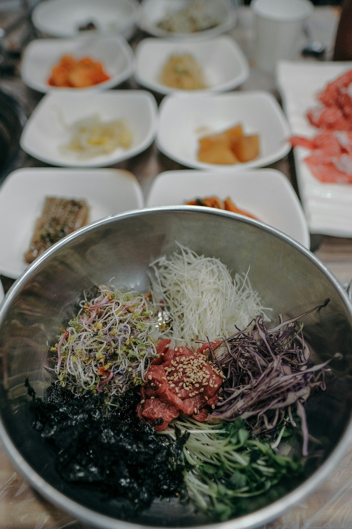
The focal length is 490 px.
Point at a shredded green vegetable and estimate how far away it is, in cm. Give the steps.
Position in the image: (228, 465)
Edges: (161, 432), (291, 479)
Span in pixels = √((291 - 161)² + (479 - 432)²) = 138 px
True span ≈ 6.9 cm
Depth = focal length × true span / span in pixels = 490 × 6.9 / 138 = 24.5 cm
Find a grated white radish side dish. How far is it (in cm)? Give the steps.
Position in the image: (203, 296)
Edges: (150, 265), (268, 320)
Span in pixels = √((268 - 150)² + (320 - 265)²) = 130 px
True span ≈ 8.4 cm
Depth = focal length × true span / span in pixels = 490 × 8.4 / 130 = 31.7 cm
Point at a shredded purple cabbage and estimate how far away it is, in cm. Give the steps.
Position in the image: (267, 375)
Edges: (255, 434), (280, 316)
Span in pixels = √((280 - 255)² + (434 - 316)²) = 121 px
True span ≈ 6.6 cm
Depth = focal length × true span / span in pixels = 490 × 6.6 / 121 = 26.7 cm
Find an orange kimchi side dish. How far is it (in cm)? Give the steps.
Position in the image: (220, 205)
Edges: (189, 200), (258, 219)
Span in pixels = √((258 - 189)² + (219 - 200)²) = 72 px
True span ≈ 5.4 cm
Depth = focal length × true span / span in pixels = 490 × 5.4 / 72 = 36.8 cm
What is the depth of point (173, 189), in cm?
39.6
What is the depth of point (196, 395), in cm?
27.2
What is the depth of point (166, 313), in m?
0.318
